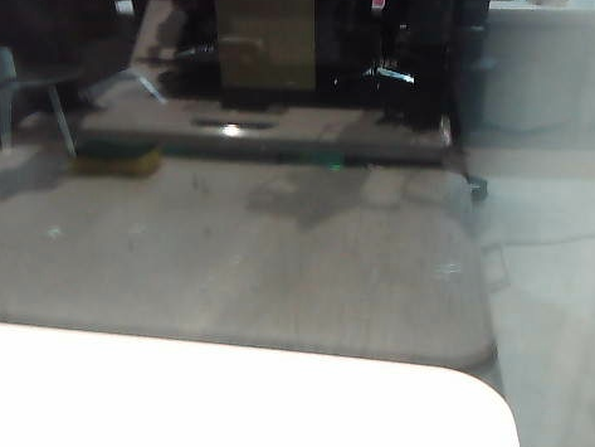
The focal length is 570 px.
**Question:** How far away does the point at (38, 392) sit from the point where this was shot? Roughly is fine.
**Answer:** Around 0.41 m.

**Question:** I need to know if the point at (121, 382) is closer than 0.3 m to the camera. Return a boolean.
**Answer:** False

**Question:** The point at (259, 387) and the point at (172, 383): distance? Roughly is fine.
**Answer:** Around 0.06 m.

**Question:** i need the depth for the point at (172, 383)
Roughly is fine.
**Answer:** Around 0.41 m.

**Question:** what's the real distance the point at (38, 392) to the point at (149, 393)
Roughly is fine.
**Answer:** Around 0.08 m.

